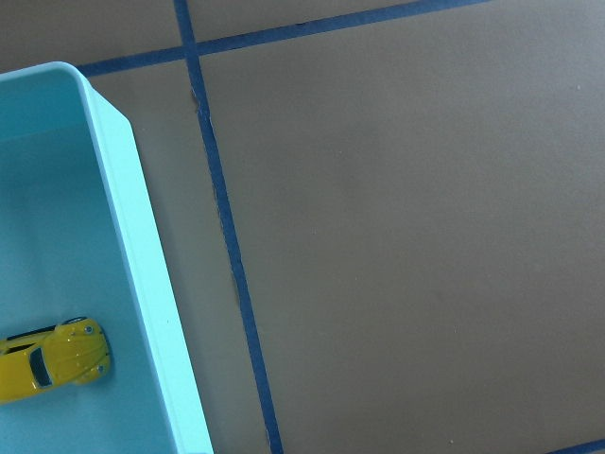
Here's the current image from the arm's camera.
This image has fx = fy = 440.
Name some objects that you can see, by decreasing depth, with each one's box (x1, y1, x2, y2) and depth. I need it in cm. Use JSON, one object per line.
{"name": "light blue plastic bin", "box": [0, 62, 212, 454], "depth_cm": 34.7}
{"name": "yellow toy car", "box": [0, 317, 111, 405], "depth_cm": 33.0}

